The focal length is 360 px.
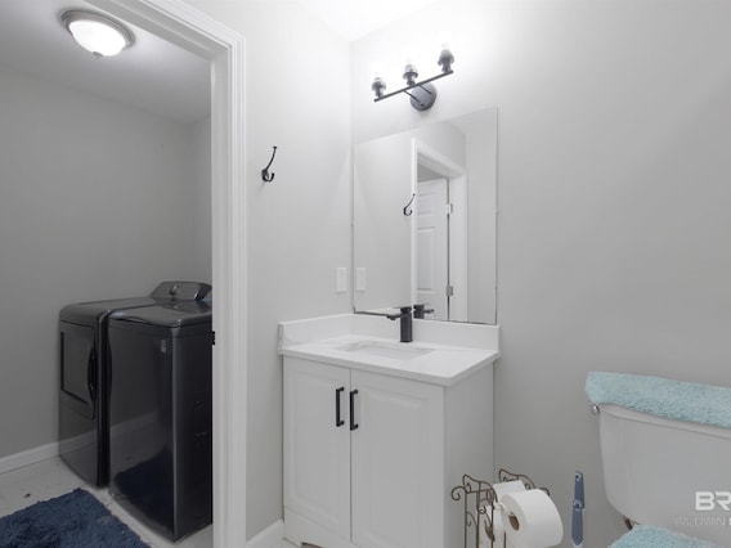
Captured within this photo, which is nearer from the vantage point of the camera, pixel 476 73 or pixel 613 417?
pixel 613 417

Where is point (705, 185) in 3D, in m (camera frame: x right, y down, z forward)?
(1.09, -0.28, 1.15)

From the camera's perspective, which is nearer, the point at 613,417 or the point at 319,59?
the point at 613,417

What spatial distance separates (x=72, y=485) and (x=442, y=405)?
2.27m

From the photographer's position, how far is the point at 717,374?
1.13m

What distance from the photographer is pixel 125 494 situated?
1862mm

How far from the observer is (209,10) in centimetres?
137

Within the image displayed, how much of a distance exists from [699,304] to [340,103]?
5.82 feet

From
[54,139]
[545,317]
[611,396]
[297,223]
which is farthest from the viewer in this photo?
[54,139]

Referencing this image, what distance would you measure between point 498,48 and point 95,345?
2.48m

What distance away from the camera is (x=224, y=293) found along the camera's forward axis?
145 centimetres

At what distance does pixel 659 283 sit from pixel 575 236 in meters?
0.30

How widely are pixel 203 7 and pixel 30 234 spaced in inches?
76.7

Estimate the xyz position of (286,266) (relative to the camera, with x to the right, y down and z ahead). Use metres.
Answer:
(-0.36, -0.03, 1.67)

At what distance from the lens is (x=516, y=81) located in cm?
150

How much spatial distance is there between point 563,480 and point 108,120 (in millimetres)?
3466

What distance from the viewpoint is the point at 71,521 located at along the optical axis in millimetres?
1773

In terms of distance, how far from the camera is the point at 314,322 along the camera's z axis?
179 cm

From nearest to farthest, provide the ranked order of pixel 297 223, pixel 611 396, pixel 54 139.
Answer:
pixel 611 396, pixel 297 223, pixel 54 139

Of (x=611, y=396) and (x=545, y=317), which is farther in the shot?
(x=545, y=317)

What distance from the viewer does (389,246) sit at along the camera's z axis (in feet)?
6.27

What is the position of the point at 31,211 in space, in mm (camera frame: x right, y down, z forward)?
(-2116, -396, 2326)

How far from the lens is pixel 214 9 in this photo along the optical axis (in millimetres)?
1387
